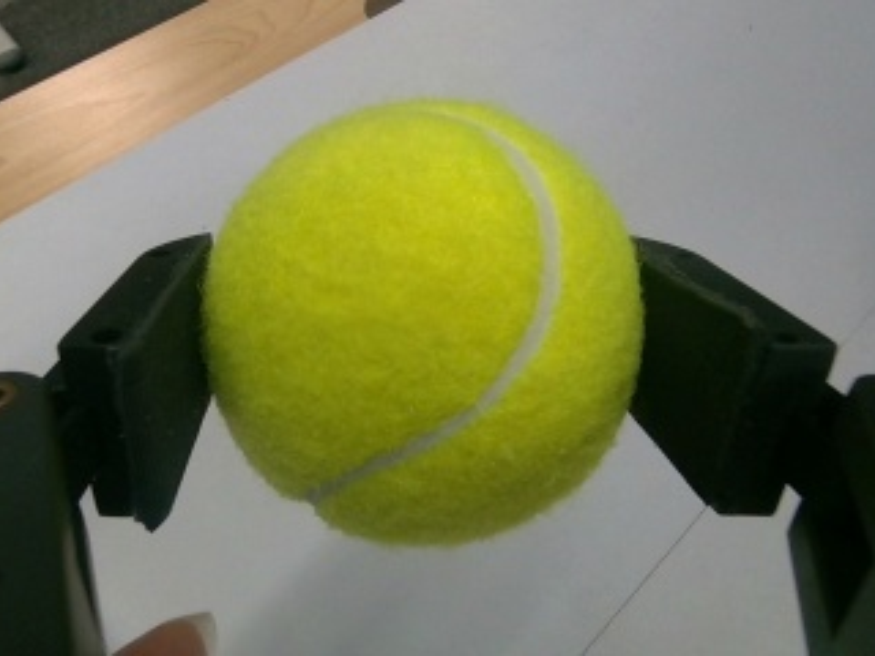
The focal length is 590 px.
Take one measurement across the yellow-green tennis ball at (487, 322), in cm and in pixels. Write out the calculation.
Real size: about 6.7 cm
Edges: (206, 322), (641, 322)
Size in pixels = 641 - 206 = 435 px
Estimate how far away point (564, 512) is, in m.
0.224
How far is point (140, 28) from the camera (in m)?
1.347
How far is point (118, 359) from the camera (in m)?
0.073
